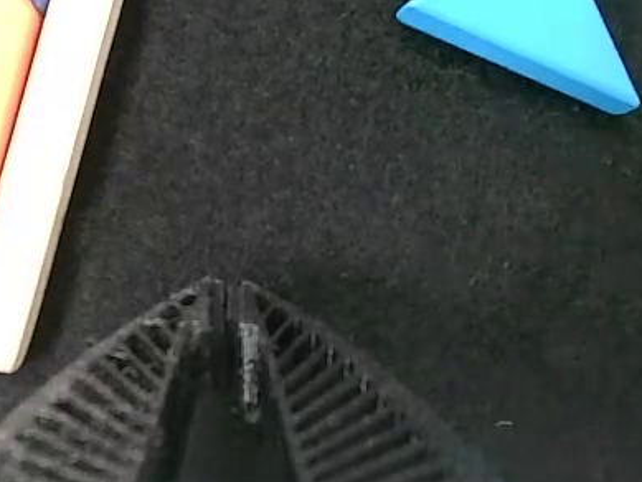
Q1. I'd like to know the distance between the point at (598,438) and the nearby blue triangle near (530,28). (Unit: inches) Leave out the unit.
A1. 3.0

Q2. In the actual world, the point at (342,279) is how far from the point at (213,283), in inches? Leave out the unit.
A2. 0.9

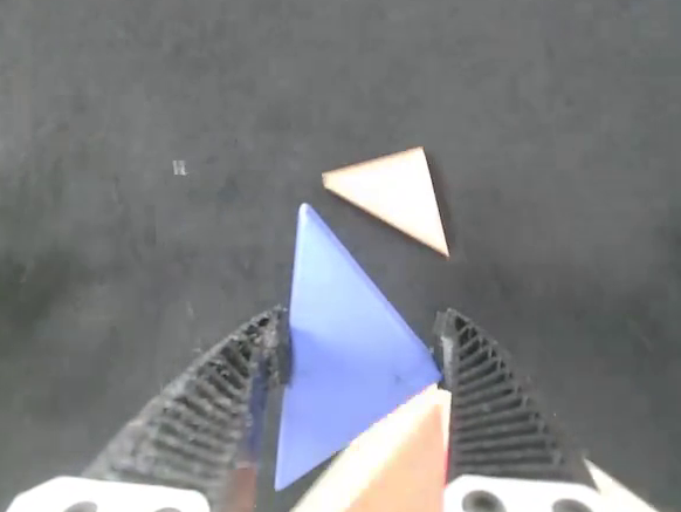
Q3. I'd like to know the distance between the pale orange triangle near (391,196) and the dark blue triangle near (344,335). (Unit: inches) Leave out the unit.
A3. 3.1

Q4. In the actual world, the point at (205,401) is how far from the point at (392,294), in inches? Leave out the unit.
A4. 4.5

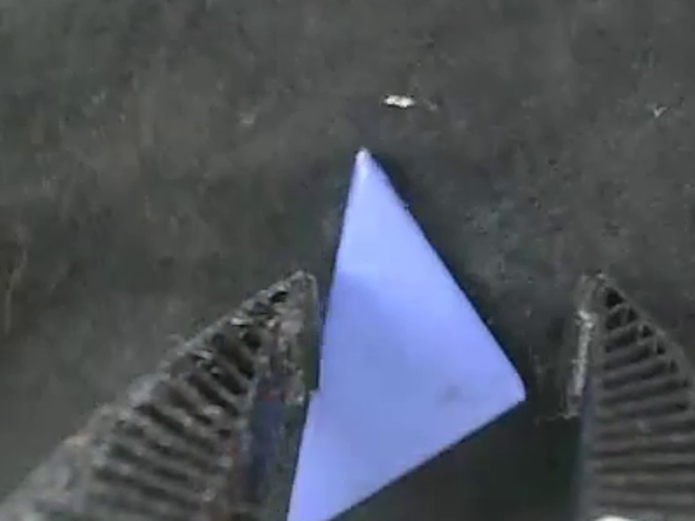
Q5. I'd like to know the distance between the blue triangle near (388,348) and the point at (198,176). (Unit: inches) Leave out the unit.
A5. 1.8

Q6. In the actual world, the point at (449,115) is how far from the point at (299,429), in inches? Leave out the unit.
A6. 2.5

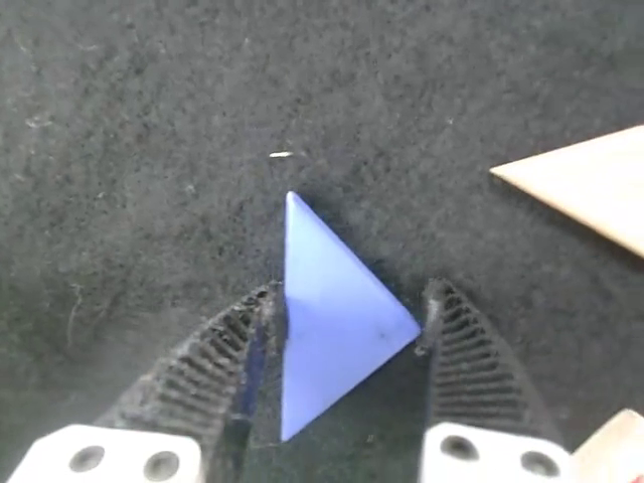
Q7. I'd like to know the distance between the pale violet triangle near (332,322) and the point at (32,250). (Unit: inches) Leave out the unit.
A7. 3.4

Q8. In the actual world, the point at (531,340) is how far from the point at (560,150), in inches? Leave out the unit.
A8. 2.0

